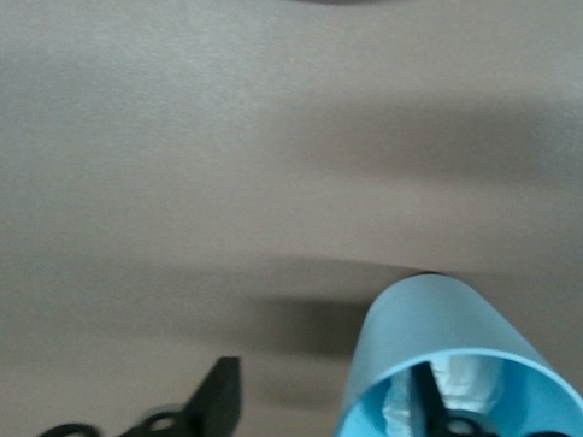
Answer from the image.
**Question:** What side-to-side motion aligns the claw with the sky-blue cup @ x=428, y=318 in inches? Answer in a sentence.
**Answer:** That's 1.4 inches to the right.

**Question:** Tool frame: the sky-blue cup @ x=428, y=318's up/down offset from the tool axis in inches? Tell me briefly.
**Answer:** 1.3 inches up in the wrist view.

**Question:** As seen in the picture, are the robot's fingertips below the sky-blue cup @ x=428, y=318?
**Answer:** Yes.

